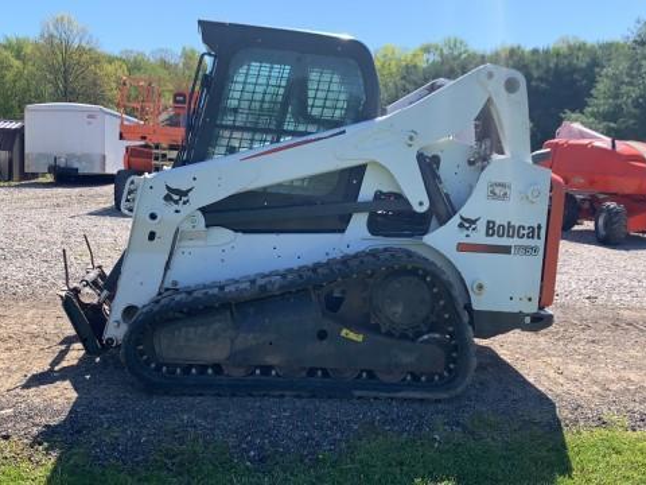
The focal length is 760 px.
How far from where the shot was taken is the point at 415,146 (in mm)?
5251

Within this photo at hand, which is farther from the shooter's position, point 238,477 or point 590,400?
point 590,400

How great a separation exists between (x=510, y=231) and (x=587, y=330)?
2.70 metres

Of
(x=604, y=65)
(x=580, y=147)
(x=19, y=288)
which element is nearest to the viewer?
(x=19, y=288)

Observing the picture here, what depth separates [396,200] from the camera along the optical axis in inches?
211

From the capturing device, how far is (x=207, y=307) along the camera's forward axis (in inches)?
197

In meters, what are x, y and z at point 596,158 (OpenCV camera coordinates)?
(5.31, -1.63, 14.64)

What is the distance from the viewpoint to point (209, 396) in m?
5.00

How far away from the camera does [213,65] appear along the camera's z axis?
5444 millimetres

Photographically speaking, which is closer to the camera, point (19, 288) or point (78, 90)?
point (19, 288)

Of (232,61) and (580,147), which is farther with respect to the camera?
(580,147)

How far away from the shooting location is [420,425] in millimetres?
4732

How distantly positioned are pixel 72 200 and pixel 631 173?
1345 centimetres

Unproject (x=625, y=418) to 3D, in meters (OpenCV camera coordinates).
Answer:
(2.05, 1.19, 5.11)

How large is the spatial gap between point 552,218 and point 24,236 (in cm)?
933

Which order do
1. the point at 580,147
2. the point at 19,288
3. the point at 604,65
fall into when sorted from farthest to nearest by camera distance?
the point at 604,65 → the point at 580,147 → the point at 19,288

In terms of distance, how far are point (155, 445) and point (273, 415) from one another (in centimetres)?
77

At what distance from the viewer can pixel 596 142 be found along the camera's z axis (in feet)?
49.0

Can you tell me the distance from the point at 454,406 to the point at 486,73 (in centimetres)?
233

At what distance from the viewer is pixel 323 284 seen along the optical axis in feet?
16.5

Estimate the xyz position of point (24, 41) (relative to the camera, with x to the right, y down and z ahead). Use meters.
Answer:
(-25.34, -17.11, 65.09)

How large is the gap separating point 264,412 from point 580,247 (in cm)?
1058

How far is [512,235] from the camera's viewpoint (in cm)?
536
